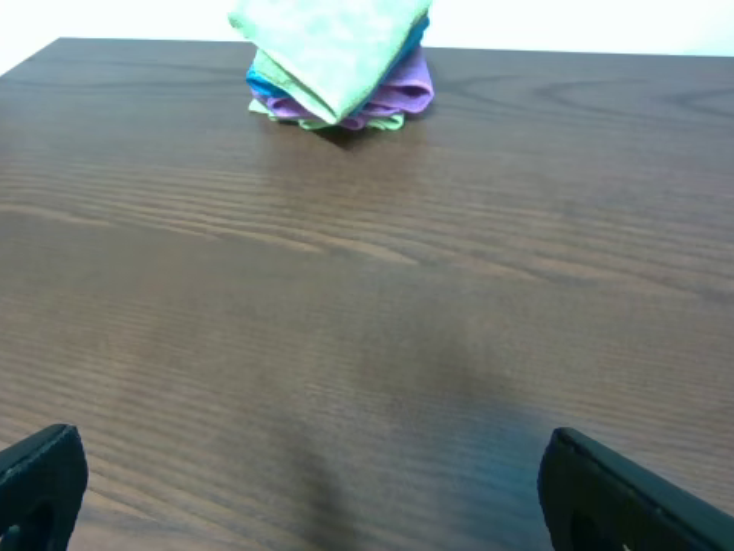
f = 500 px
What forward advance puts the fingertips level with the purple cloth located at column 404, row 94? Tell me briefly.
14.8 inches from the fingertips.
gripper to the purple cloth located at column 404, row 94: go left or go right? Tell me briefly.
Right.
up or down, end-effector frame, gripper line to the purple cloth located at column 404, row 94, how far
Tell me briefly.
About 1.0 inches up.
